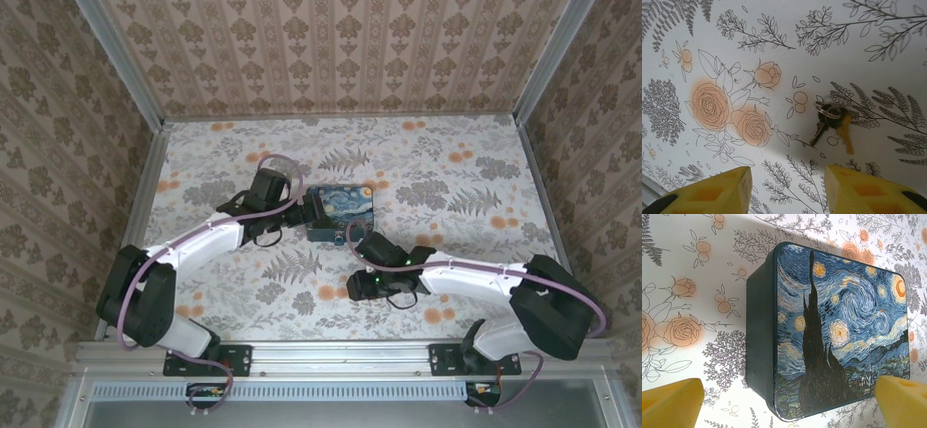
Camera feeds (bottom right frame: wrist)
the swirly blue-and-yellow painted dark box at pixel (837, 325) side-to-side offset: 0.041 metres right
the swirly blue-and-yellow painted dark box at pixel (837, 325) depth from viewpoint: 0.145 metres
